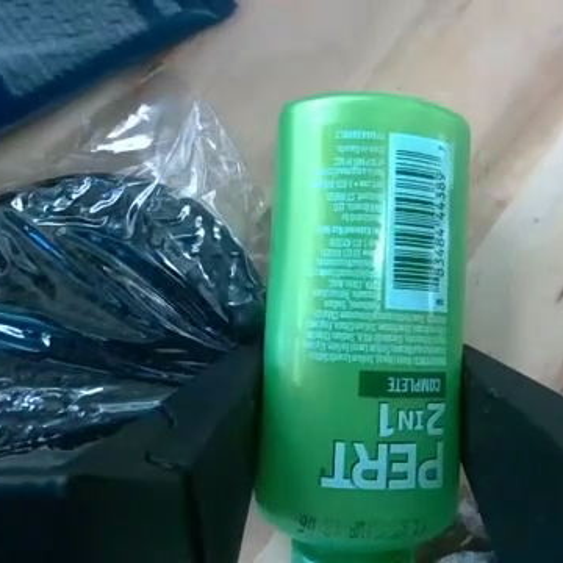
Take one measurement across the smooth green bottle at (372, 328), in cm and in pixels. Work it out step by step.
True size ≈ 3.3 cm
Opposite edges: (266, 325), (462, 331)
Size in the image = √((462 − 266)² + (331 − 325)²) = 196 px
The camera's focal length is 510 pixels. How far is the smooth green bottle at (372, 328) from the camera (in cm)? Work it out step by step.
Depth = focal length × true size ÷ size in the image = 510 × 3.3 ÷ 196 = 8.6 cm
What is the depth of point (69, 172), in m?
0.097
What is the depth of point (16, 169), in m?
0.097
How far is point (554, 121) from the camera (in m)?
0.111
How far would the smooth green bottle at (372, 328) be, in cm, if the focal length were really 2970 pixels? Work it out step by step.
Depth = focal length × true size ÷ size in the image = 2970 × 3.3 ÷ 196 = 50.0 cm
